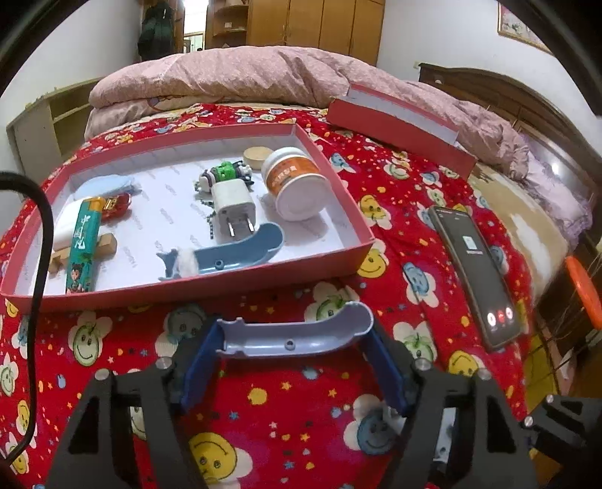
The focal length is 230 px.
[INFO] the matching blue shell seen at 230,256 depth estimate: 0.135 m.
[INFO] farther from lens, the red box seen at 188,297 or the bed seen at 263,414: The red box.
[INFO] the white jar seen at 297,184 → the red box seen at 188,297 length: 0.094 m.
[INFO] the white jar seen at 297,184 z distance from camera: 0.141 m.
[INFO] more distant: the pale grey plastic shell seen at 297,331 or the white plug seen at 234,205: The white plug.
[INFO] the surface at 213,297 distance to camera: 0.126 m.
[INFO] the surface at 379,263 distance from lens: 0.156 m.
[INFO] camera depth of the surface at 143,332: 0.107 m.
